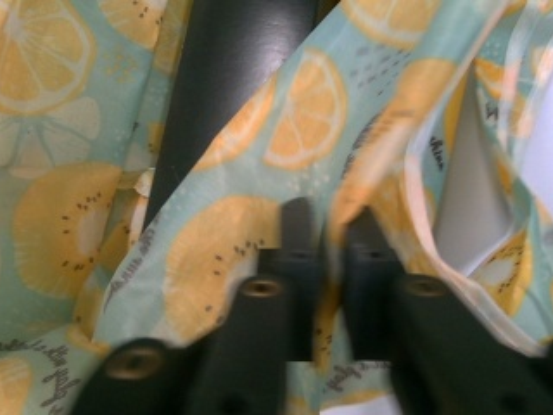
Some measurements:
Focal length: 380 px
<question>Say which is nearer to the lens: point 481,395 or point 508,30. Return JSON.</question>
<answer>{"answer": "point 481,395"}</answer>
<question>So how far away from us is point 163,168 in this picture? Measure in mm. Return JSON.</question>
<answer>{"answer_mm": 129}</answer>
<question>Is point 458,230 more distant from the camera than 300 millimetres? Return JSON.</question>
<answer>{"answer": false}</answer>
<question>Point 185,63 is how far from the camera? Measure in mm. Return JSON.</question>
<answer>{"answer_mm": 139}</answer>
